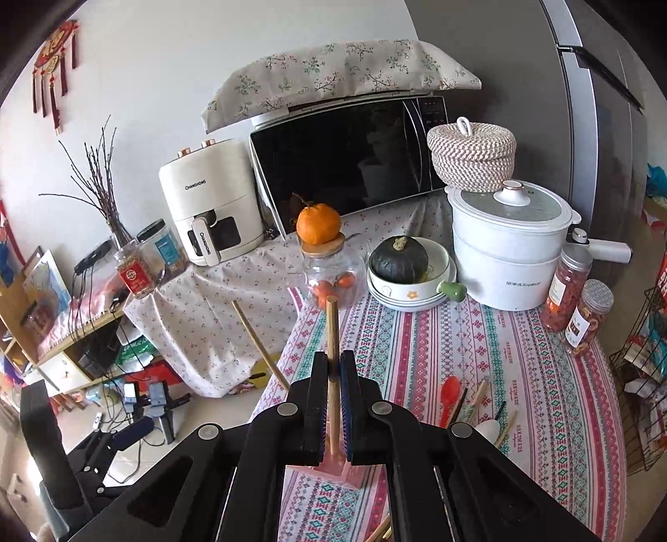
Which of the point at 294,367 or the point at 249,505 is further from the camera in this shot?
the point at 294,367

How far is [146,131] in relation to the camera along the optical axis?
0.528 m

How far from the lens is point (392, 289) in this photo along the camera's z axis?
0.414 m

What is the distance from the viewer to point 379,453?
2.62 inches

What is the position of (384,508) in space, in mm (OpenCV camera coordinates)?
(57, 249, 216)

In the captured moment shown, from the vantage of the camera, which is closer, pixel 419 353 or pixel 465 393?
pixel 465 393

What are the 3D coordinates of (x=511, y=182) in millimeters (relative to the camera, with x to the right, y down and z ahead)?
(292, -183, 323)

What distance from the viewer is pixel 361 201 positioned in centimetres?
55.1

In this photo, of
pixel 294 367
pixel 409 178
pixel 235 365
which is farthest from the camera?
pixel 235 365

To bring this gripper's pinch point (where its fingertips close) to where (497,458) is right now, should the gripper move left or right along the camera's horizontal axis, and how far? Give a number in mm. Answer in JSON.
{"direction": "right", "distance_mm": 46}

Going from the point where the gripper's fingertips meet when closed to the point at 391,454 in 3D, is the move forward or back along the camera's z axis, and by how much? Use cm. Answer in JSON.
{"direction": "back", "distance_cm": 6.7}

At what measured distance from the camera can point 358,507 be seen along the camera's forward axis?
22.5 centimetres

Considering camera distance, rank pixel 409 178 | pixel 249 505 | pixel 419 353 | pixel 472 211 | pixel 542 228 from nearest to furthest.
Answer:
pixel 249 505 → pixel 542 228 → pixel 472 211 → pixel 419 353 → pixel 409 178

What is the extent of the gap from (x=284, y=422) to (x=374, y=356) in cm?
33.9

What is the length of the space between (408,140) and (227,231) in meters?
0.467

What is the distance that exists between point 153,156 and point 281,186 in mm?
531

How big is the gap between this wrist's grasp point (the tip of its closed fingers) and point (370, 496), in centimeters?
23.3

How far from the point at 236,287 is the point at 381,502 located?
569mm

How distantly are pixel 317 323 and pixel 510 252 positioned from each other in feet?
1.175

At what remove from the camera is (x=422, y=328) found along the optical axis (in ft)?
1.361

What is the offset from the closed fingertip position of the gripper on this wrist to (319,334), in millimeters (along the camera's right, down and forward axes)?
(-30, 37, 332)

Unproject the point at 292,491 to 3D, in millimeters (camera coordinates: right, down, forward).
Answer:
(-55, 254, 254)

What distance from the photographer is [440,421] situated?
0.285 metres

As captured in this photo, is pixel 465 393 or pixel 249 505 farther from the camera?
pixel 465 393

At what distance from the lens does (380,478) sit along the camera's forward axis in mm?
248

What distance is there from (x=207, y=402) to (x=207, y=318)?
0.336 metres

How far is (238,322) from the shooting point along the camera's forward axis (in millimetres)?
683
